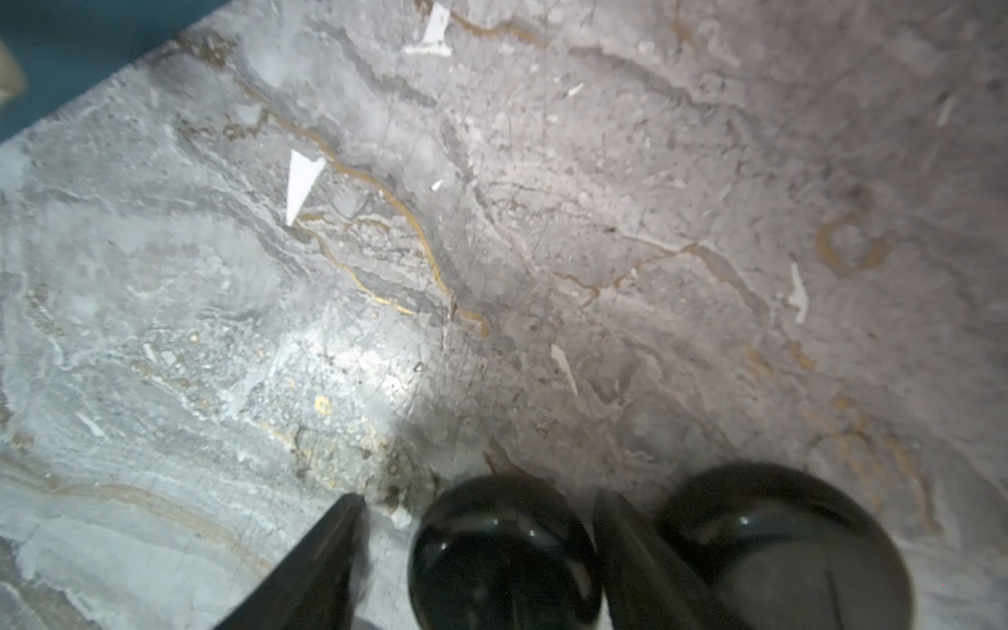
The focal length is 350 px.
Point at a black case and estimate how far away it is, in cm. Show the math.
Location: (503, 550)
Edges: (411, 550), (594, 550)
Apparent size = 594 - 411 = 183 px
Real size ≈ 4.5 cm
Depth = focal length * real size / apparent size = 350 * 4.5 / 183 = 8.6 cm
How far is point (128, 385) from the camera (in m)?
0.12
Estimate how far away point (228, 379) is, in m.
0.11
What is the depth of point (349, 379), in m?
0.10
